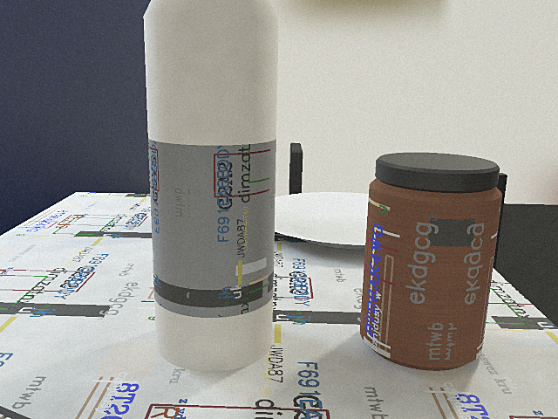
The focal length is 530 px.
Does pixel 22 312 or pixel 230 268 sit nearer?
pixel 230 268

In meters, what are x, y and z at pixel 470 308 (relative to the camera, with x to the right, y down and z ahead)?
(0.128, 0.066, 0.361)

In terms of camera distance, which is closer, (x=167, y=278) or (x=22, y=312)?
(x=167, y=278)

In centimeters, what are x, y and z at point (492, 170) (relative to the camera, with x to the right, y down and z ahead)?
(13.8, -2.5, 34.8)

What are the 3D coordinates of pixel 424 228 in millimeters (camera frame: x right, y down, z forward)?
(93, 12, 345)

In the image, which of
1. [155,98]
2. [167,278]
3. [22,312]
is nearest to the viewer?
[155,98]

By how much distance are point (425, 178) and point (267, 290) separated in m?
0.131

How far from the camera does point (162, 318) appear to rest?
1.217 ft

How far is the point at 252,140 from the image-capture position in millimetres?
336

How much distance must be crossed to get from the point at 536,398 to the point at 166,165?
279 millimetres

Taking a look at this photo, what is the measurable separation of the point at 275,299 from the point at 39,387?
211 millimetres

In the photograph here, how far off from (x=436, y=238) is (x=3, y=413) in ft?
0.903

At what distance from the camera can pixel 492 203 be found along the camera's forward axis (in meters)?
0.348

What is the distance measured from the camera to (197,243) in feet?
1.122

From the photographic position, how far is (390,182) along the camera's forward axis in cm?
35.9

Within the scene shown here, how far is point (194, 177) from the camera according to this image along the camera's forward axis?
332 millimetres

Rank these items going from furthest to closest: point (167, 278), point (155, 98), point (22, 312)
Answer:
point (22, 312)
point (167, 278)
point (155, 98)

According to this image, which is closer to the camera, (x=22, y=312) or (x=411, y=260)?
(x=411, y=260)

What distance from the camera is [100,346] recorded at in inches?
15.50

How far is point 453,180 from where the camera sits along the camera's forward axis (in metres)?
0.338

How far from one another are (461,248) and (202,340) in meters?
0.181

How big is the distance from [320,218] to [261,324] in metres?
0.379

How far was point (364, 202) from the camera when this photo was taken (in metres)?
0.802
